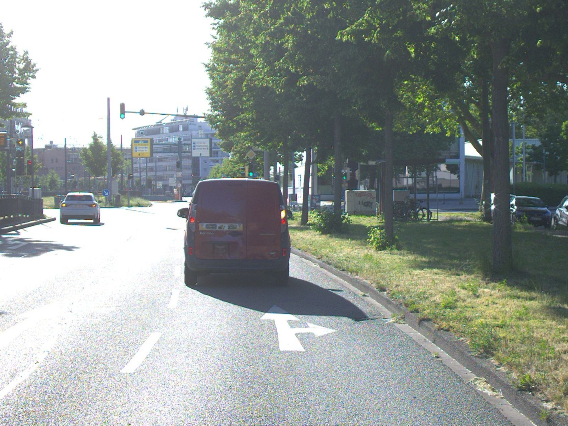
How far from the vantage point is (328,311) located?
55.5ft

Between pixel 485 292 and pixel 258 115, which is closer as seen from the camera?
pixel 485 292

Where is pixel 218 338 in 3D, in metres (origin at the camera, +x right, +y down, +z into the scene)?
(-0.74, 1.40, 13.62)

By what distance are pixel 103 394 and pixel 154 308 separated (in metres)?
7.19

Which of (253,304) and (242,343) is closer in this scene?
(242,343)

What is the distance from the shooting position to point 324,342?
1345 centimetres

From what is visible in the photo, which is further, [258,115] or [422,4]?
[258,115]

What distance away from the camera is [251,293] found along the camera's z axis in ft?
64.7

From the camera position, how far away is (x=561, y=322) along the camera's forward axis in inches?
534

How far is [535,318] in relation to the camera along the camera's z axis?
43.5ft

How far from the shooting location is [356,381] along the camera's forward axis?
1051cm

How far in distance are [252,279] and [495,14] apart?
619cm

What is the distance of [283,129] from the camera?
51.1m

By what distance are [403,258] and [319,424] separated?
17.6 meters

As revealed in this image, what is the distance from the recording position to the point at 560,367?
396 inches

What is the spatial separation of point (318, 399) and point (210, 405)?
2.91 ft

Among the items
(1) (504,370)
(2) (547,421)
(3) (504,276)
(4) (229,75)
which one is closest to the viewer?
(2) (547,421)

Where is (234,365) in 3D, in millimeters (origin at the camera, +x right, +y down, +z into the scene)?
(-461, 1421, 11385)

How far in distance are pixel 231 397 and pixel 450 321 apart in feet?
15.1

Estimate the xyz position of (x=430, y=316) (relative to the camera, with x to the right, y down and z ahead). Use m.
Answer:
(1.78, 1.25, 14.78)

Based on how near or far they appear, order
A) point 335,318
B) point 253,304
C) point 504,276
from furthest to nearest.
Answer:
point 504,276 → point 253,304 → point 335,318

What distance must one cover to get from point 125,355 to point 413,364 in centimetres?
282

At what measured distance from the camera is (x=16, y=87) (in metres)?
46.9
